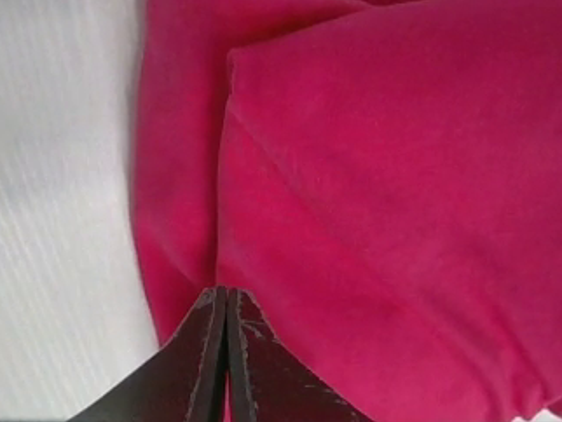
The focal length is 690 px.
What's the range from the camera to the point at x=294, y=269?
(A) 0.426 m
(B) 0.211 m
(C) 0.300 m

B

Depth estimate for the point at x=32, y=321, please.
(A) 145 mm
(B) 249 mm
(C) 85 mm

B

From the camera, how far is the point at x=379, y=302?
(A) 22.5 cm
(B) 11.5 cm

A

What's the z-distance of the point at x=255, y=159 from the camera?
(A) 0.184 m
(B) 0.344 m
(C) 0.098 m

A

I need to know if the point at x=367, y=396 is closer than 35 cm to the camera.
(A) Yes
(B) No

A

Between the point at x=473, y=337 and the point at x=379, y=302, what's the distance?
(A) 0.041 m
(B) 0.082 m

A

